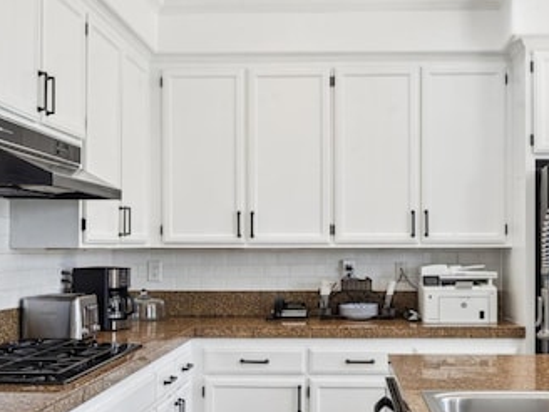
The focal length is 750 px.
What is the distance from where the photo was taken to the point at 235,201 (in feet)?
13.3

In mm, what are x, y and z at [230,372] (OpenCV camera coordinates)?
(-220, 830, 3698)

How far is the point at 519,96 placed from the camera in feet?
12.4

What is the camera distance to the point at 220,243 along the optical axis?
13.3ft

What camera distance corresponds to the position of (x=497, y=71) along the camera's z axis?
3.96 meters

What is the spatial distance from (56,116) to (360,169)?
1732 millimetres

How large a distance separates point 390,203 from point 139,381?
1.77 m

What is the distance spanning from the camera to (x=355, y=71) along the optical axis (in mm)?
4028

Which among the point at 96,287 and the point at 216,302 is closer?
the point at 96,287

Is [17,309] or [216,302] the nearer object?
[17,309]

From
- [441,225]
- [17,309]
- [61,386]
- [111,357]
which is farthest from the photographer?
[441,225]

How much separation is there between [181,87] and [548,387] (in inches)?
107

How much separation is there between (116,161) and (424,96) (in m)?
1.64

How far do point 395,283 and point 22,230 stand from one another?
205 cm

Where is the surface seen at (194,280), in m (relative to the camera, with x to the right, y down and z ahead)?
(-0.46, 0.44, 4.37)

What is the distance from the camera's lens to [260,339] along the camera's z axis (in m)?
3.69

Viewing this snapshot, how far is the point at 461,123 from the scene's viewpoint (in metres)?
3.96

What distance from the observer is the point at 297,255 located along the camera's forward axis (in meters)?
4.33

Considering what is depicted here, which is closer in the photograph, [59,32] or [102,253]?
[59,32]

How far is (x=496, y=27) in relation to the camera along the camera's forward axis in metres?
3.92

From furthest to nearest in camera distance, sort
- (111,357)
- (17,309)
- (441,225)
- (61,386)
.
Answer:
(441,225) → (17,309) → (111,357) → (61,386)

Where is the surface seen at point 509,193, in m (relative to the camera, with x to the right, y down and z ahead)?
(1.23, -0.07, 3.87)

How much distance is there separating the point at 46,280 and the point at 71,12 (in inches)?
48.9
